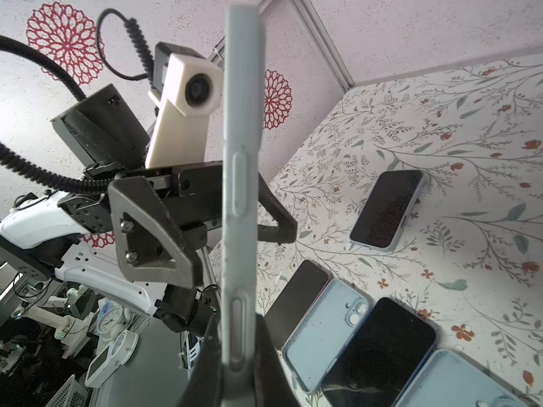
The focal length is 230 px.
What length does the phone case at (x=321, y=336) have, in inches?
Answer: I'd say 5.8 inches.
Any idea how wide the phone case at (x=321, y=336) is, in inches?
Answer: I'd put it at 2.9 inches.
